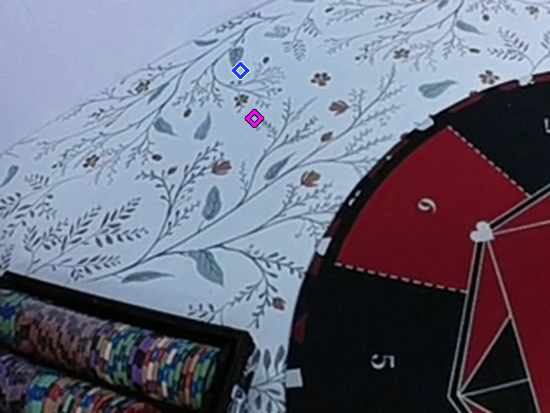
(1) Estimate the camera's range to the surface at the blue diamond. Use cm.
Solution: From where the picture was taken, the surface at the blue diamond is about 52.8 centimetres away.
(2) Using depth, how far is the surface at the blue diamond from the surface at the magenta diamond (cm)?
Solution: The surface at the magenta diamond lies at a distance from the surface at the blue diamond of about 6.7 centimetres.
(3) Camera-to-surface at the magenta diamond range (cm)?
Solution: Measured from the camera, the surface at the magenta diamond is 48.6 centimetres away.
